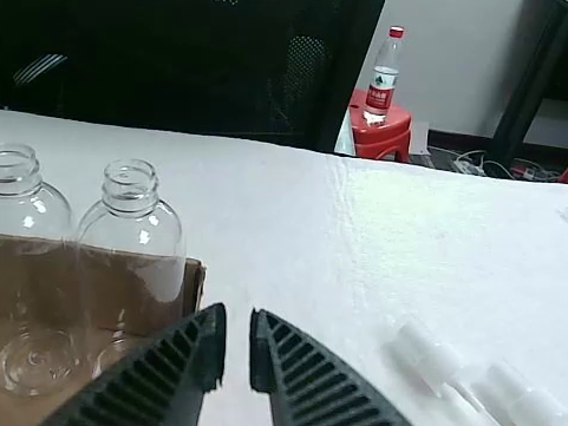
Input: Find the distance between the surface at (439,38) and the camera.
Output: Around 1.73 m.
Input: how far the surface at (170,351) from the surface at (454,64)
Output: Around 1.83 m.
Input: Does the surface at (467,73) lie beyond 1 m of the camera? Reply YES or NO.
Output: YES.
